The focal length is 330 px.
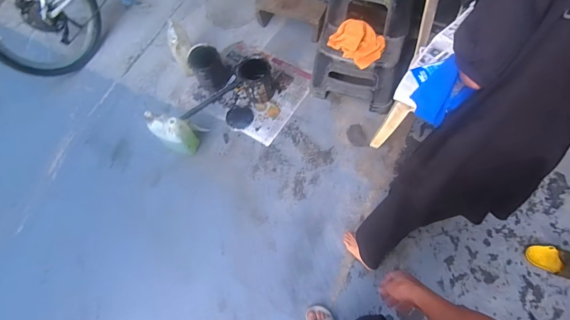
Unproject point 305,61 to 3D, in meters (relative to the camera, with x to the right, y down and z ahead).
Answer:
(0.127, -0.609, 2.018)

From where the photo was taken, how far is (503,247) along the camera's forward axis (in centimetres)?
151.1

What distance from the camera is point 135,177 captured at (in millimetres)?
1758

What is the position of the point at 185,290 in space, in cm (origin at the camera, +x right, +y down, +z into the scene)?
(-45.8, 60.2, 151.1)

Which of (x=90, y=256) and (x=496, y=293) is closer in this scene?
(x=496, y=293)

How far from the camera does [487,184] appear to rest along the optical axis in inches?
30.61

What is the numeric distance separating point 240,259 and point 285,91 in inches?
38.23

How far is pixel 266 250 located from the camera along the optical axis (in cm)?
154.0

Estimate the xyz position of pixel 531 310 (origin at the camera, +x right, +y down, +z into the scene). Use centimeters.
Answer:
(107.3, 65.8, 142.4)

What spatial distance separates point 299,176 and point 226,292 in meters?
0.66

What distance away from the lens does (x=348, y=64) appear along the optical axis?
61.22 inches

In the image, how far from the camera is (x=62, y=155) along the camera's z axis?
187.3 centimetres

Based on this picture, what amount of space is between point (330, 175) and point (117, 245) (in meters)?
1.13

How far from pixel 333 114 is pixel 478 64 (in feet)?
3.93

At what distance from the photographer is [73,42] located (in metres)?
2.14

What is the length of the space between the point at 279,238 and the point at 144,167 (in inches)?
33.20

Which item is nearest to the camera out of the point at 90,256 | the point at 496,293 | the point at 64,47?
the point at 496,293

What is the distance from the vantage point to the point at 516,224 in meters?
1.56

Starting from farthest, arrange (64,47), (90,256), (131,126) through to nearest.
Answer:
(64,47), (131,126), (90,256)

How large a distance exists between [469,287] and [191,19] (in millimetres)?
2260

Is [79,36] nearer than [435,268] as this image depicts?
No

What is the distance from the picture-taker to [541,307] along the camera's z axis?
1.42 m

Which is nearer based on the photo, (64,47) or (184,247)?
(184,247)
